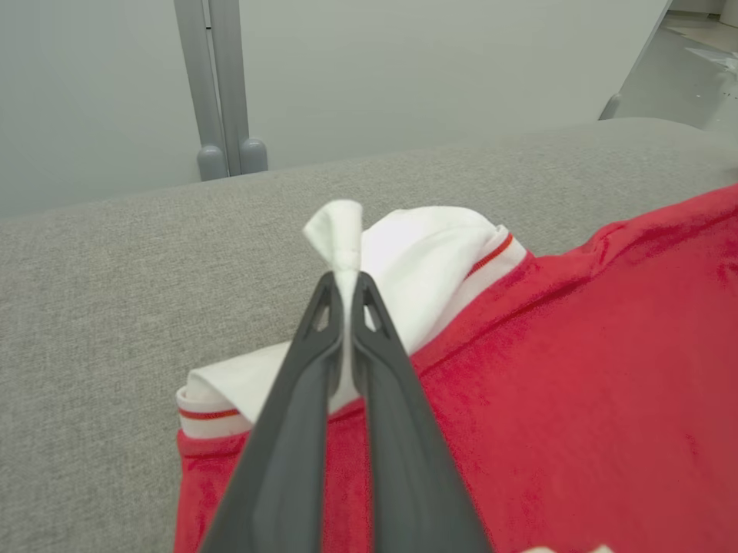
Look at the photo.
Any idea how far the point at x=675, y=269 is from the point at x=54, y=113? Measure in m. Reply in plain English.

About 0.632 meters, straight-line.

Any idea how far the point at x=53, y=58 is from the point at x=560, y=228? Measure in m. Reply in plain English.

About 0.550 meters, straight-line.

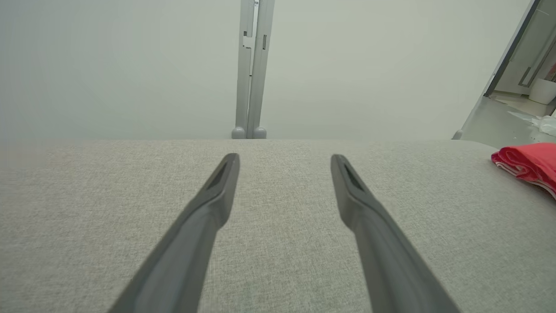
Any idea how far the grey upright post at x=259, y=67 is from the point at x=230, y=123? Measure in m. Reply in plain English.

About 0.182 meters, straight-line.

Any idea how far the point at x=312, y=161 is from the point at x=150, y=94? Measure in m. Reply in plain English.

About 0.476 meters, straight-line.

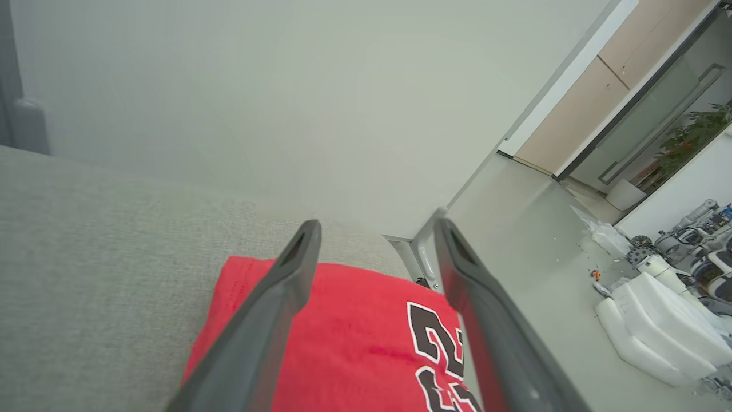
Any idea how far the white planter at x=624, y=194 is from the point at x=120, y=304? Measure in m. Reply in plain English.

About 4.564 meters, straight-line.

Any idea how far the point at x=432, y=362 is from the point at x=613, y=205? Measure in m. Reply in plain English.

About 4.415 meters, straight-line.

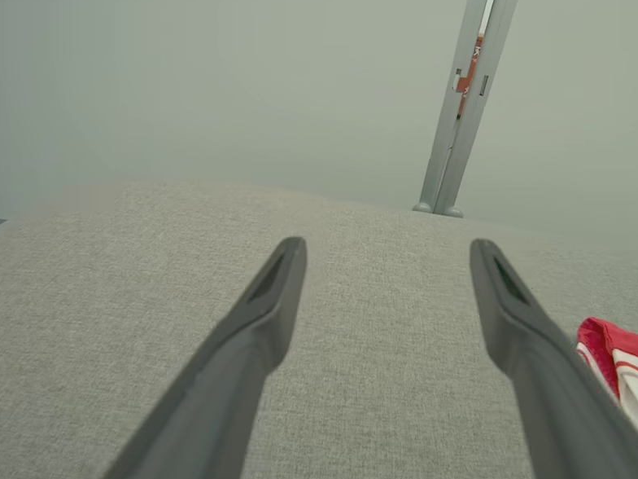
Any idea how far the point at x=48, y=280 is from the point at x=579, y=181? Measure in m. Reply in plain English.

About 0.844 meters, straight-line.

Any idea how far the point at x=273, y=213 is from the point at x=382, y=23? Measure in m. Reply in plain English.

About 0.429 meters, straight-line.

